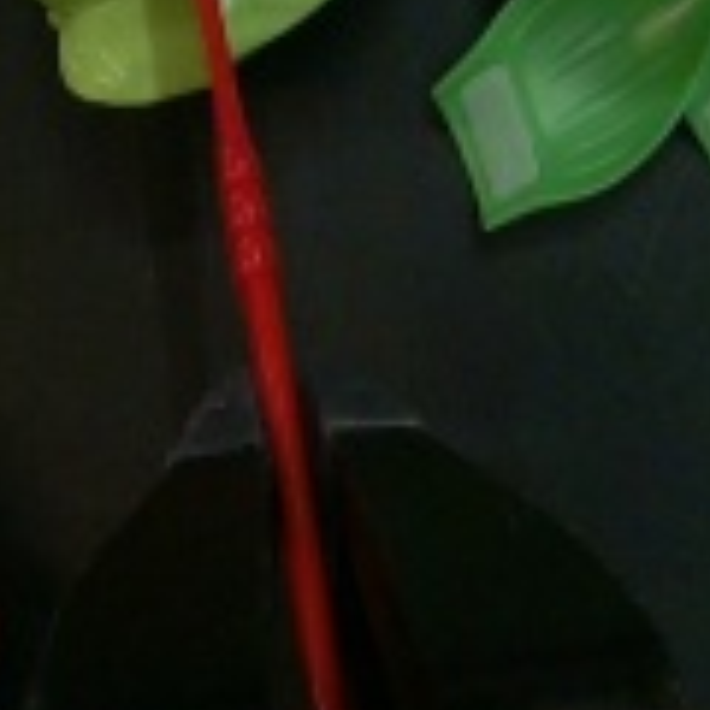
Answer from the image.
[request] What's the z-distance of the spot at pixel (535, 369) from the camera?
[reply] 195 millimeters.
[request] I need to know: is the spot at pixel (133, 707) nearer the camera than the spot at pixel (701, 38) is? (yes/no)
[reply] Yes.
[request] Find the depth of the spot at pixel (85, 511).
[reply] 204 millimeters.
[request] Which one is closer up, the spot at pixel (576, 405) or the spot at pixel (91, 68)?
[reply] The spot at pixel (91, 68).
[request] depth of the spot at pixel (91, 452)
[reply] 204 millimeters.
